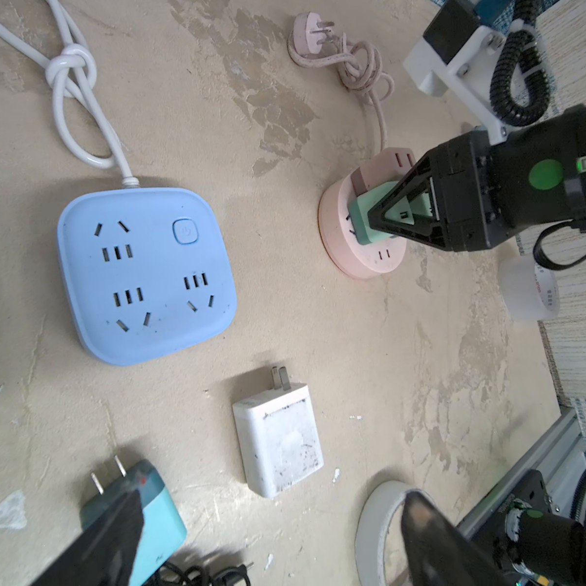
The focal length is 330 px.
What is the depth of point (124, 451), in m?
0.20
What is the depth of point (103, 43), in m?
0.24
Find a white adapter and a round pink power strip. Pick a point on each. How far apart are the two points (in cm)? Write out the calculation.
White adapter: at (277, 428), depth: about 22.4 cm
Round pink power strip: at (374, 259), depth: about 31.6 cm
Difference in the image plane: about 14.9 cm
Depth difference = 31.6 - 22.4 = 9.2 cm
Total distance = sqrt(difference in the image plane^2 + depth difference^2) = sqrt(14.9^2 + 9.2^2) = 17.5 cm
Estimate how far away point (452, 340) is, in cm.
41.8
